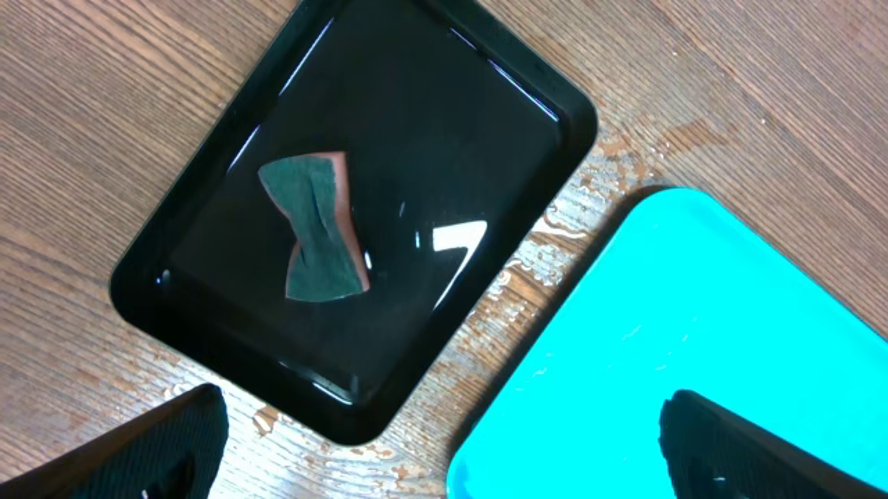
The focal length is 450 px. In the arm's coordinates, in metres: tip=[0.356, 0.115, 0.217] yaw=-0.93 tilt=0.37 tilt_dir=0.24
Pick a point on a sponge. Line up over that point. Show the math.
Sponge: at (303, 180)
Where the gripper would land: (397, 261)
Error right in the image ≈ -0.057 m
Error up in the image ≈ 0.054 m
Image right, in the arm's axes = (cos(yaw), sin(yaw)) = (cos(-0.93), sin(-0.93)) = (0.598, -0.802)
Image up, in the arm's axes = (-sin(yaw), cos(yaw)) = (0.802, 0.598)
Move = error right × image right + error up × image up = -0.057 × (0.598, -0.802) + 0.054 × (0.802, 0.598) = (0.009, 0.078) m
Goal = tip + move = (0.356, 0.115) + (0.009, 0.078) = (0.365, 0.193) m
Length of the move = √(0.009² + 0.078²) = 0.079 m
Lined up before the move (within 0.02 m)? 0.079 ≥ 0.02, so no
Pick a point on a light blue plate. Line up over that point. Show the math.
Light blue plate: at (695, 313)
Where the gripper would land: (397, 261)
Error right in the image ≈ 0.233 m
Error up in the image ≈ -0.044 m
Image right, in the arm's axes = (cos(yaw), sin(yaw)) = (cos(-0.93), sin(-0.93)) = (0.598, -0.802)
Image up, in the arm's axes = (-sin(yaw), cos(yaw)) = (0.802, 0.598)
Move = error right × image right + error up × image up = 0.233 × (0.598, -0.802) + (-0.044) × (0.802, 0.598) = (0.104, -0.213) m
Goal = tip + move = (0.356, 0.115) + (0.104, -0.213) = (0.460, -0.098) m
Length of the move = √(0.104² + (-0.213)²) = 0.237 m
Lined up before the move (within 0.02 m)? 0.237 ≥ 0.02, so no
